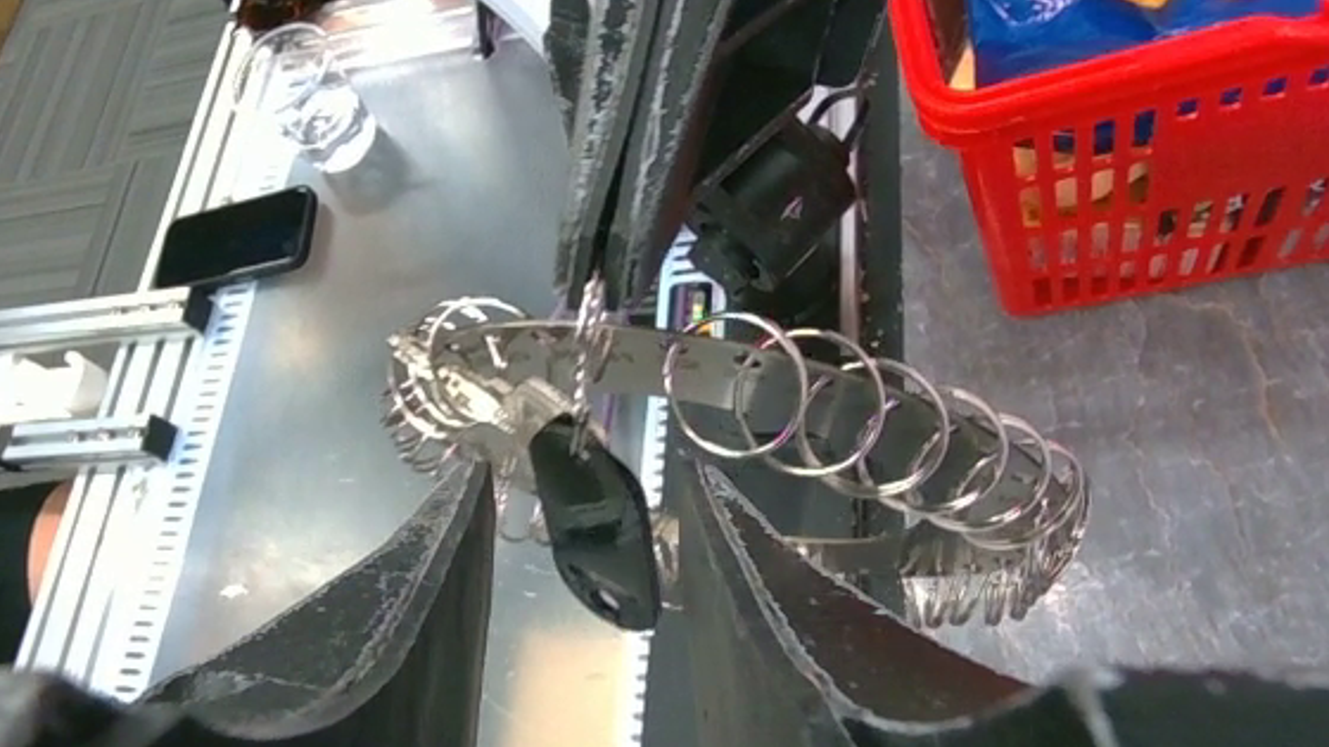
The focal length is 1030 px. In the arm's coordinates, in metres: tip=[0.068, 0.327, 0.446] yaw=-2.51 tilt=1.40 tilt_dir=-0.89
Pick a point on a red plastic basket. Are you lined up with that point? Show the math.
Red plastic basket: pixel (1263, 143)
Spot straight below the gripper: (605, 509)
Error right in the picture ≈ 0.209 m
Error up in the picture ≈ 0.225 m
Picture right, in the arm's axes = (cos(yaw), sin(yaw)) = (cos(-2.51), sin(-2.51)) = (-0.807, -0.590)
Picture up, in the arm's axes = (-sin(yaw), cos(yaw)) = (0.590, -0.807)
Move = error right · picture right + error up · picture up = 0.209 · (-0.807, -0.590) + 0.225 · (0.590, -0.807) = (-0.036, -0.305) m
Goal = tip + move = (0.068, 0.327) + (-0.036, -0.305) = (0.032, 0.022) m
Length of the move = √((-0.036)² + (-0.305)²) = 0.307 m
Lined up (within 0.02 m)? 0.307 ≥ 0.02, so no
